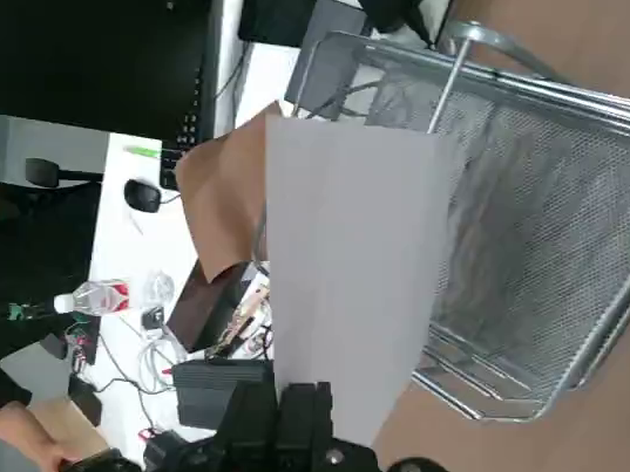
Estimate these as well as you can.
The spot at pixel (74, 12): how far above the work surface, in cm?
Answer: It's 31.2 centimeters up.
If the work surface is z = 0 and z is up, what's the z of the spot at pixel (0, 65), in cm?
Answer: It's 38.2 centimeters up.
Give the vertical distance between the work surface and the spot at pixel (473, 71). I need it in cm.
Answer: Its height is 19.7 centimeters.
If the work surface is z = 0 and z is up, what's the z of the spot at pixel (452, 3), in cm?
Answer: Its height is 0.0 centimeters.
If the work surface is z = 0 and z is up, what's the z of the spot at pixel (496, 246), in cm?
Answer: It's 16.2 centimeters up.
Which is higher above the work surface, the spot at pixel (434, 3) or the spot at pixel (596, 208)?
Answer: It's the spot at pixel (596, 208).
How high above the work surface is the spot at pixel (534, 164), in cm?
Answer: Its height is 16.3 centimeters.
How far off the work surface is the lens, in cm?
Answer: The camera is at 58.9 centimeters.
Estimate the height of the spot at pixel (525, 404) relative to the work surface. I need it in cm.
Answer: Its height is 16.2 centimeters.
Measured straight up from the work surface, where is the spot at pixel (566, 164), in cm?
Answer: It's 16.3 centimeters up.
